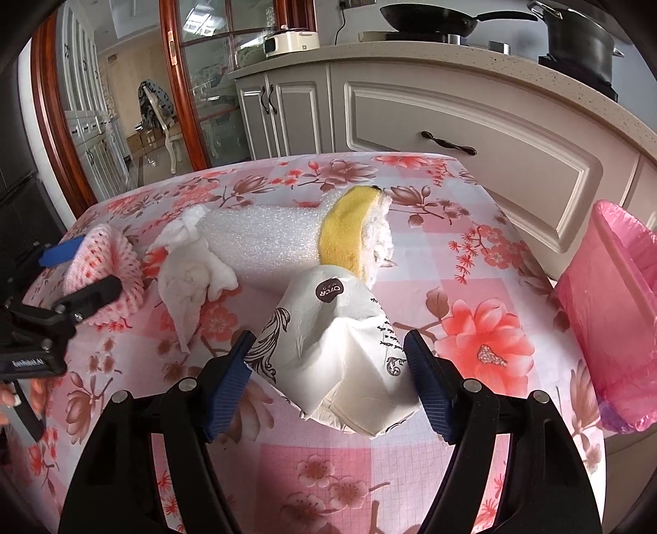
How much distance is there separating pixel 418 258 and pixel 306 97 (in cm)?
74.2

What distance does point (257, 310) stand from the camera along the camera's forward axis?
0.168 metres

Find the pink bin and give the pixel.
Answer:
(616, 312)

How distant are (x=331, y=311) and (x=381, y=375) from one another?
0.106ft

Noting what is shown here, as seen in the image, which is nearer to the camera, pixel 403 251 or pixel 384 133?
pixel 403 251

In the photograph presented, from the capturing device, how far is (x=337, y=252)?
13.7cm

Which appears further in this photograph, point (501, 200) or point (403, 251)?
point (501, 200)

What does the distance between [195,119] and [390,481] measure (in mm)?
1550

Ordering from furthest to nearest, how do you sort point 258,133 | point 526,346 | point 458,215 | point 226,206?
1. point 258,133
2. point 226,206
3. point 458,215
4. point 526,346

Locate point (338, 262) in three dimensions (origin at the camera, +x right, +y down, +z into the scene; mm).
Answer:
(5, -5, 140)

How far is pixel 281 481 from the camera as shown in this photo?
9.3cm

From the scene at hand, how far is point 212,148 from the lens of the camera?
1.280 meters

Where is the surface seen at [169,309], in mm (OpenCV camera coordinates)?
(-109, 25, 146)

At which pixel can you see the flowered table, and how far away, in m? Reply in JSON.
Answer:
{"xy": [472, 255], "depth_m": 0.191}

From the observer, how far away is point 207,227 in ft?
0.504

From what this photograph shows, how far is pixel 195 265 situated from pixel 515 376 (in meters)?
0.219

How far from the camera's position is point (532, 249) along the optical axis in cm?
38.1

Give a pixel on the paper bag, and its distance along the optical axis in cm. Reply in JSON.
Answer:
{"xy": [337, 353], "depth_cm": 9.2}

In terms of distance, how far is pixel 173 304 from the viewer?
0.146m

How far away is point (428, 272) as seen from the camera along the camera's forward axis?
0.599ft
